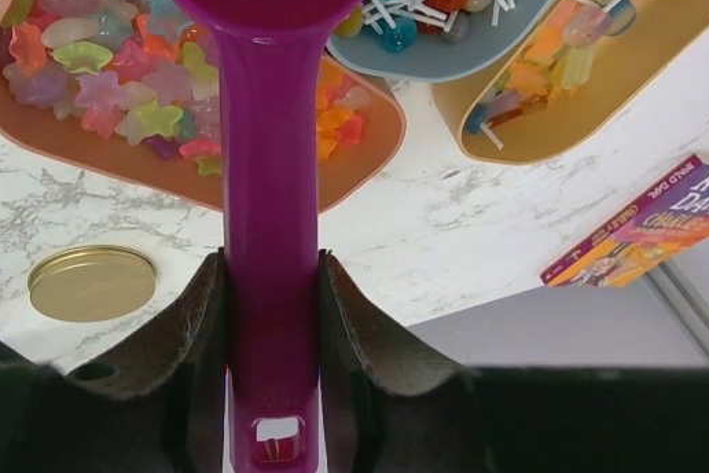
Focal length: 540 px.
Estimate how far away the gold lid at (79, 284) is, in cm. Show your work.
Real span ≈ 8.0 cm
Endpoints: (30, 289), (154, 278)
Apparent span = √((154 − 30)² + (289 − 278)²) = 124 px
Distance from the camera = focal length × real span ÷ apparent span = 540 × 8.0 ÷ 124 = 34.8 cm
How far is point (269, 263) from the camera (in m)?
0.116
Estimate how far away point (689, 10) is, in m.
0.266
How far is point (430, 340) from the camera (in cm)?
64.0
